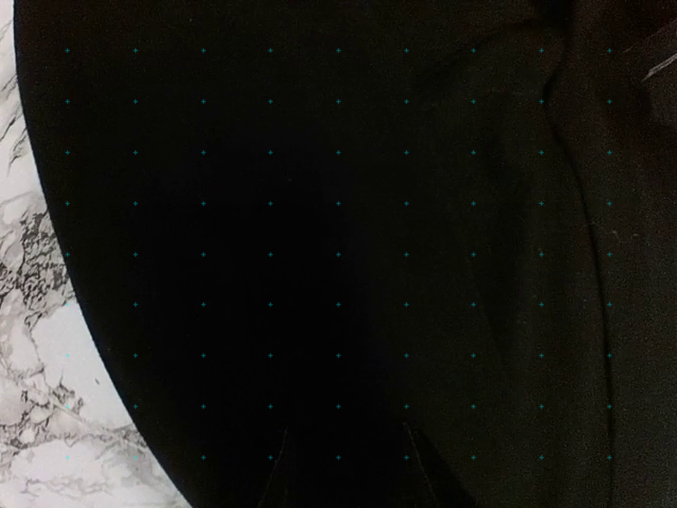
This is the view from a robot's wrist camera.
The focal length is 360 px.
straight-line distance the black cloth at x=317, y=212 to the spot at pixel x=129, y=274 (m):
0.05
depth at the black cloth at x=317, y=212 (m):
0.10
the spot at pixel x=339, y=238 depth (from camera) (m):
0.10
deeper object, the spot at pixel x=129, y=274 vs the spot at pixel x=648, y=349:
spot at pixel x=648, y=349
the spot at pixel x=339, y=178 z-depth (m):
0.10
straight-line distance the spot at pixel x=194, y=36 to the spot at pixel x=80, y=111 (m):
0.04
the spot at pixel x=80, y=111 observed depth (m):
0.08
